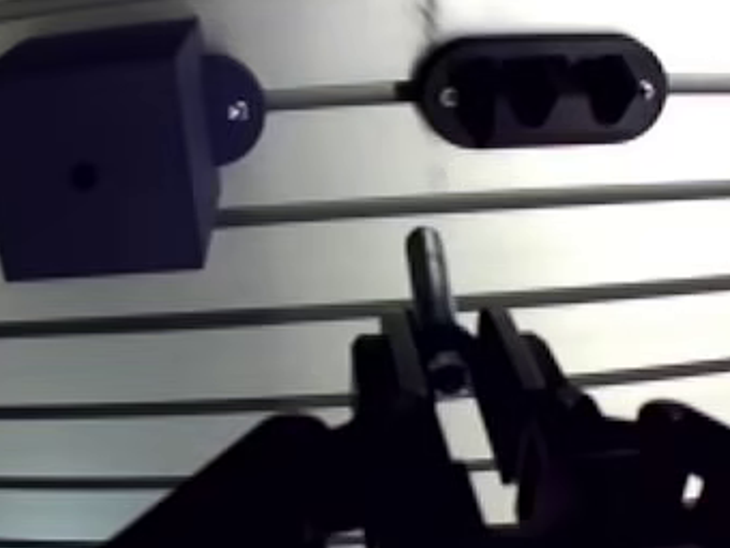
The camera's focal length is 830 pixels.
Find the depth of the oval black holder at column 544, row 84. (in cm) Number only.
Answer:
29.7
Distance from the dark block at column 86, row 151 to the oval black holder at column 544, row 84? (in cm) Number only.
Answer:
16.6
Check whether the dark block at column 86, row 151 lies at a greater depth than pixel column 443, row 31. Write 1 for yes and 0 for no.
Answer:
0
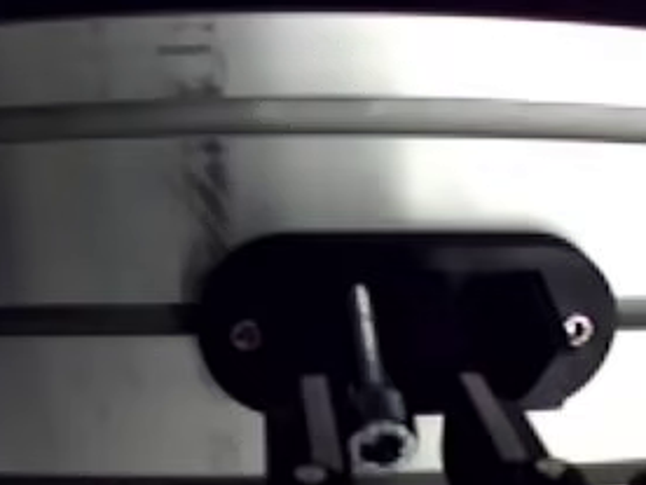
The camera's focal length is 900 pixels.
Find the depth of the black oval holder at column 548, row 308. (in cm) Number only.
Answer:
20.6
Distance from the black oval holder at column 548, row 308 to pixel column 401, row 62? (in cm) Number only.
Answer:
6.6
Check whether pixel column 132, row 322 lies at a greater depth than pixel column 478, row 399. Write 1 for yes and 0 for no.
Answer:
1
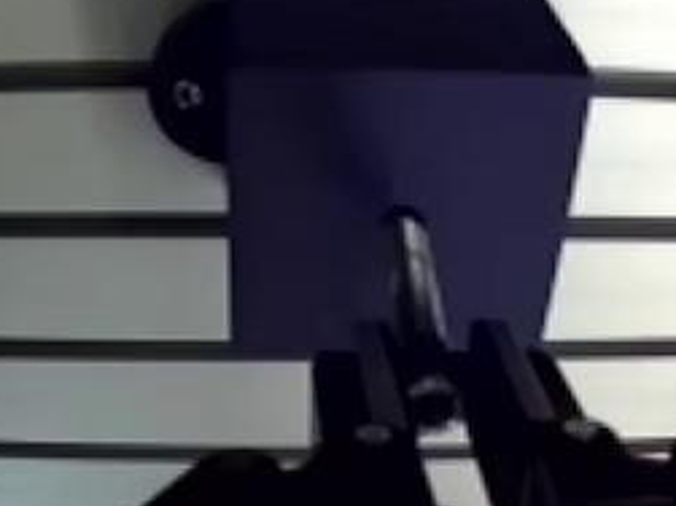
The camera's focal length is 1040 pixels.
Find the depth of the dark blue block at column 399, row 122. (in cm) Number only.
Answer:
20.8
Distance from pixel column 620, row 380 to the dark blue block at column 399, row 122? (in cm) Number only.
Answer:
18.4
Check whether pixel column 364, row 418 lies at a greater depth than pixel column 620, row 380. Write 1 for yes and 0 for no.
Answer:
0
